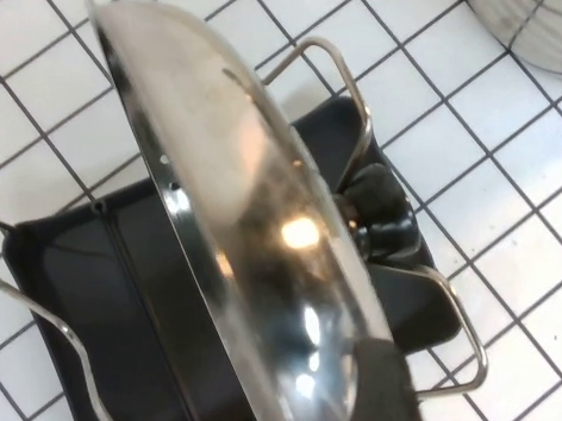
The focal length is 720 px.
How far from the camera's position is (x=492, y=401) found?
16.54 inches

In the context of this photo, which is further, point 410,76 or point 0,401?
point 410,76

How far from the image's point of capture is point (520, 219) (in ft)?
1.44

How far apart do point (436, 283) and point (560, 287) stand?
0.08 meters

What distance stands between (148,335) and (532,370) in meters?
0.22

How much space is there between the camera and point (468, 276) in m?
0.43

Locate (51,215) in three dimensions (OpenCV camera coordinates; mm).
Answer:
(-135, 3, 419)

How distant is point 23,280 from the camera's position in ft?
1.29

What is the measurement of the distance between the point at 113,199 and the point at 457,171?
207mm

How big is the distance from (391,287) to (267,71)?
0.495ft

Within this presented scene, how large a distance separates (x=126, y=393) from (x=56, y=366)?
0.04 m

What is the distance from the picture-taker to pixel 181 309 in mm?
416

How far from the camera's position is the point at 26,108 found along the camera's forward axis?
43.1 cm

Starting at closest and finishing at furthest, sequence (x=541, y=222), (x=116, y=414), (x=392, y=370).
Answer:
1. (x=392, y=370)
2. (x=116, y=414)
3. (x=541, y=222)

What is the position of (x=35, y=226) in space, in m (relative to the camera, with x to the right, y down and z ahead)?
(-0.140, 0.009, 0.406)

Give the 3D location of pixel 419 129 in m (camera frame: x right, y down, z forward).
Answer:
(0.084, -0.050, 0.443)

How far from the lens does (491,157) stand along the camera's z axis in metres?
0.44

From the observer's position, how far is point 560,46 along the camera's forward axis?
0.39m

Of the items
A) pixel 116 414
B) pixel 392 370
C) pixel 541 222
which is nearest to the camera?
pixel 392 370

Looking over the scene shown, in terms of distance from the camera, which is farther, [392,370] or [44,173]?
[44,173]

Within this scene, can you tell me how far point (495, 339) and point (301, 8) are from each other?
0.23 meters

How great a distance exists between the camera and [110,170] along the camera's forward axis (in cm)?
42.7

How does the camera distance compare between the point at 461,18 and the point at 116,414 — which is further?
the point at 461,18
